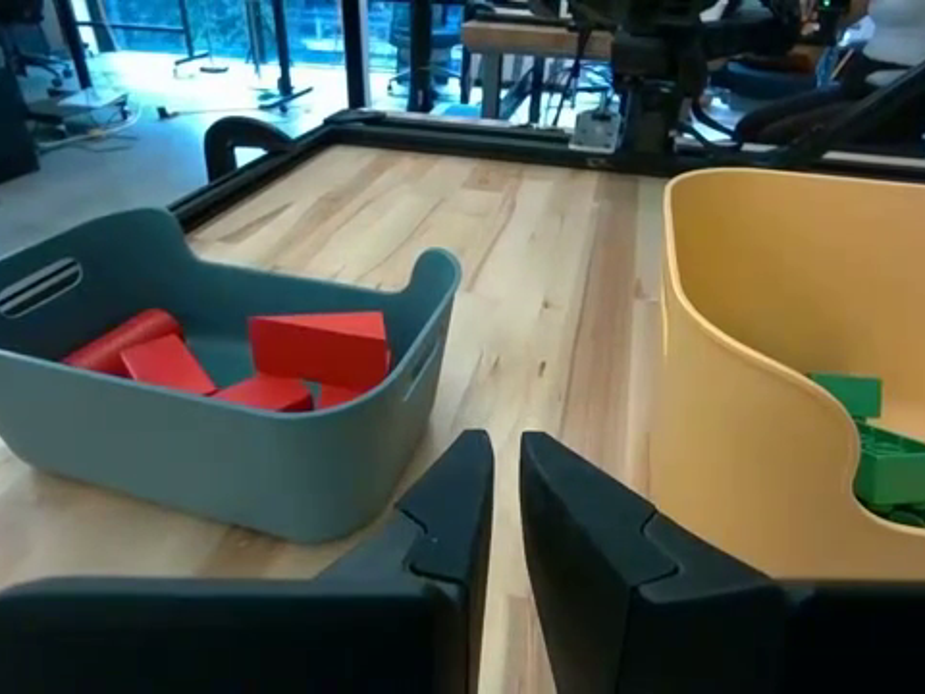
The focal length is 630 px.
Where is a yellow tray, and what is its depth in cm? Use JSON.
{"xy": [889, 280], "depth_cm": 30.7}
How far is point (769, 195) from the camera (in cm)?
30.0
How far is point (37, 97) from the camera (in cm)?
341.2
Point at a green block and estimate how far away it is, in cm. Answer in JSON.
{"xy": [904, 471], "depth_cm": 23.6}
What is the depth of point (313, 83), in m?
3.630
